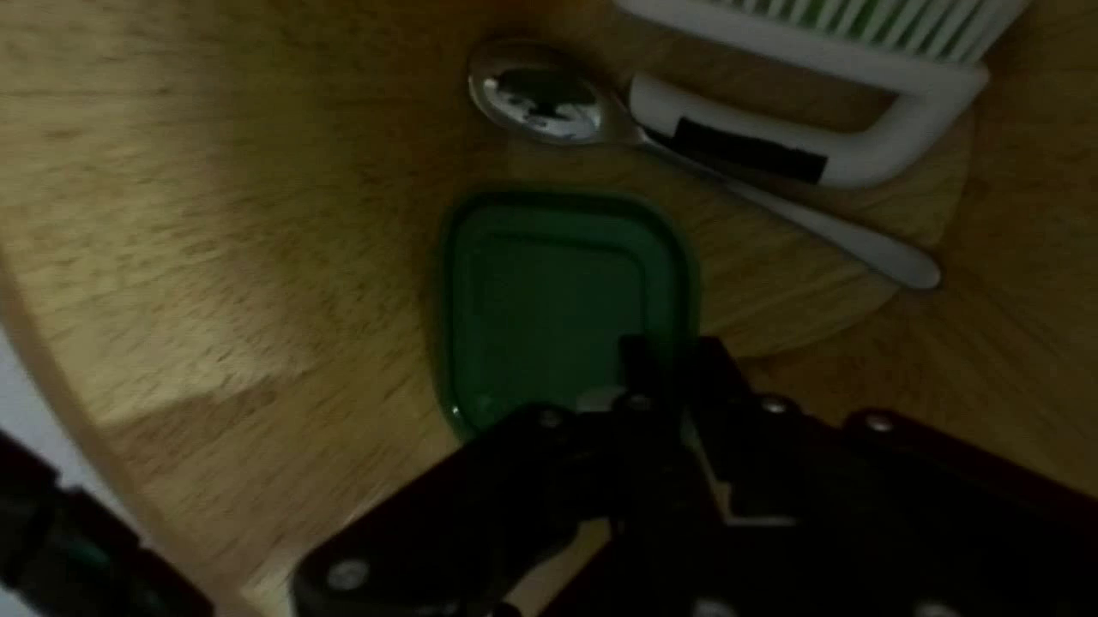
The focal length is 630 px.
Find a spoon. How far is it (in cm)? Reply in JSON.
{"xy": [535, 92], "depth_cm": 21.3}
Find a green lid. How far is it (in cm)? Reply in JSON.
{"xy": [570, 272], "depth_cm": 18.4}
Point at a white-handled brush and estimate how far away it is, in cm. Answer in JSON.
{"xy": [901, 45], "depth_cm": 17.0}
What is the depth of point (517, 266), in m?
0.19
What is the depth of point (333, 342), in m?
0.20
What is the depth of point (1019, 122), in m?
0.18
